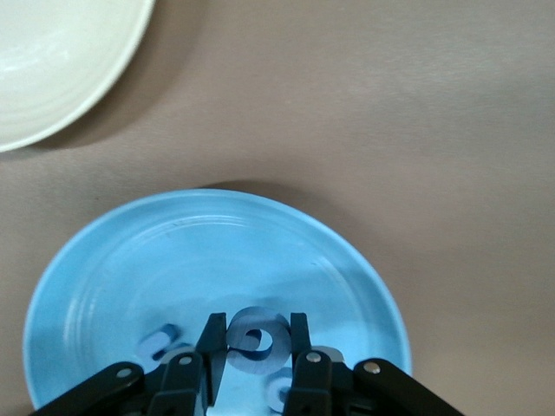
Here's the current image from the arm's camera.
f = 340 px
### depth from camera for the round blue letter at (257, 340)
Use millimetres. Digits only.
148

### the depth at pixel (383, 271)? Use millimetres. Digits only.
185

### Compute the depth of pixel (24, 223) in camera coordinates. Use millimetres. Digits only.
187

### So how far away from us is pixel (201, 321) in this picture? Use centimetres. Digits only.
18.9

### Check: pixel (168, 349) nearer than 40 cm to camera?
Yes

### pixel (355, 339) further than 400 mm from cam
No

